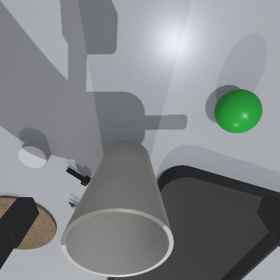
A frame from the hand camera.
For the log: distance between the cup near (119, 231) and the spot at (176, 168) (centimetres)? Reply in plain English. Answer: In the real scene, the cup near (119, 231) and the spot at (176, 168) are separated by 9.1 cm, point to point.
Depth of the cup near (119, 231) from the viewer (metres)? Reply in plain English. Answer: The camera sees the cup near (119, 231) at a depth of 0.167 m.
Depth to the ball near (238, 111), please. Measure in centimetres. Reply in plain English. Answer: In this image, the depth of the ball near (238, 111) is roughly 14.8 cm.
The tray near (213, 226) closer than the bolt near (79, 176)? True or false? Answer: false
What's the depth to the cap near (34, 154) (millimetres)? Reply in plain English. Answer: The z-distance from the camera to the cap near (34, 154) is 196 mm.
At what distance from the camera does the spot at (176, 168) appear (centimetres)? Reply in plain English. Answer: In this image, the depth of the spot at (176, 168) is roughly 21.5 cm.
